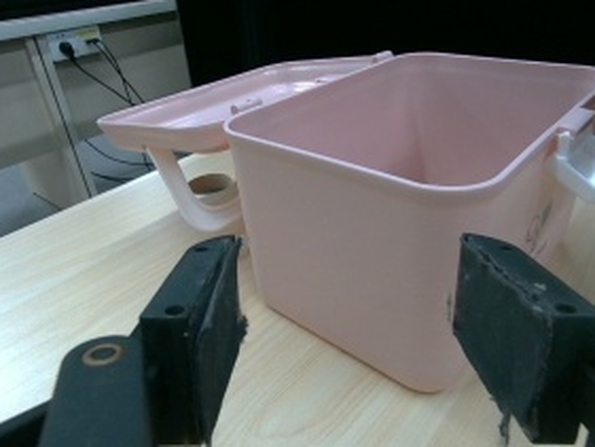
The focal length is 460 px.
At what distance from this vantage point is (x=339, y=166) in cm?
20.0

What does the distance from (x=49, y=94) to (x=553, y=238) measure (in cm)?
154.1

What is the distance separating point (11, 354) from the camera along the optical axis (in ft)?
0.979

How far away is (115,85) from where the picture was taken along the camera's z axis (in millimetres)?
1582

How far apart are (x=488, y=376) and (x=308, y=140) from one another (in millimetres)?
248

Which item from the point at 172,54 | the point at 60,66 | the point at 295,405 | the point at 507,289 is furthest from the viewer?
the point at 172,54

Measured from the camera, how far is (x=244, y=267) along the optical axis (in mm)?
358

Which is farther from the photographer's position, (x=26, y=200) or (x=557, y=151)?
(x=26, y=200)

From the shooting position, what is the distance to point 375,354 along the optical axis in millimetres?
251

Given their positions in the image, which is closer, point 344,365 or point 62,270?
point 344,365

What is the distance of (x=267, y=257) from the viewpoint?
28.1 cm

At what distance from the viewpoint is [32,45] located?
1.383m

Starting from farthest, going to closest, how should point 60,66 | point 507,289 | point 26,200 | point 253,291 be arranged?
point 26,200
point 60,66
point 253,291
point 507,289

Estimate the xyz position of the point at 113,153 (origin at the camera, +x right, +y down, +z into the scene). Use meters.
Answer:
(-0.842, -0.319, 2.135)

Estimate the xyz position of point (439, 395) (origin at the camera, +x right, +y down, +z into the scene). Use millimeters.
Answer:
(77, 93, 244)

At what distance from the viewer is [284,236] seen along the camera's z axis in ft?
0.846

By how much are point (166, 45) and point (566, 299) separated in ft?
5.871

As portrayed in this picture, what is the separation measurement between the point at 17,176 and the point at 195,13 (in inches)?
52.09

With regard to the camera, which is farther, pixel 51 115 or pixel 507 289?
pixel 51 115

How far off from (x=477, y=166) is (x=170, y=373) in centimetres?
36.7

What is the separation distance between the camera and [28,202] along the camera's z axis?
75.32 inches

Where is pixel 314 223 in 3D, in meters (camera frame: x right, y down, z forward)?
(0.009, 0.000, 0.233)

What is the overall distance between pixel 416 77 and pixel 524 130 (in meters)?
0.098
